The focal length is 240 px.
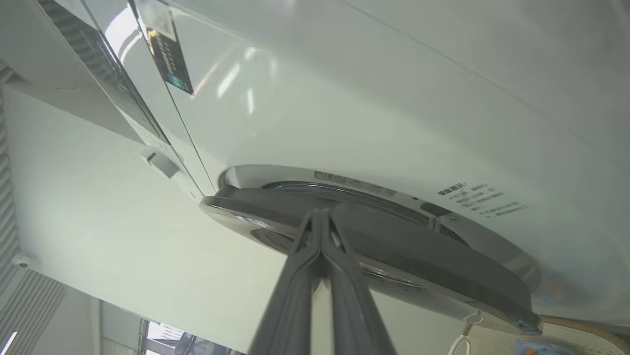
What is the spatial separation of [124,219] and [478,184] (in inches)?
45.86

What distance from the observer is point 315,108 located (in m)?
0.12

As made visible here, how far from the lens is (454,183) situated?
0.436 feet

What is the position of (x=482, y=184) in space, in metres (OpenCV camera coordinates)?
(0.089, -0.007, 0.126)

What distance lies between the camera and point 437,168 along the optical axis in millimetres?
127

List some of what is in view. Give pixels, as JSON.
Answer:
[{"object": "dark sticker", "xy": [170, 54]}]

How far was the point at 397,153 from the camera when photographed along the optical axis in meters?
0.13

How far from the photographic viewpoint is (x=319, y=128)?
0.437 ft

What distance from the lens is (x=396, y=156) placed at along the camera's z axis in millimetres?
129

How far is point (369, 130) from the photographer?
0.12 meters

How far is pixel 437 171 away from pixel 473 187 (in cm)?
2.3

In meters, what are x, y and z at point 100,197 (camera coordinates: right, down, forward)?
(-0.838, 0.005, 0.929)

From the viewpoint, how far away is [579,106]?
8.2cm
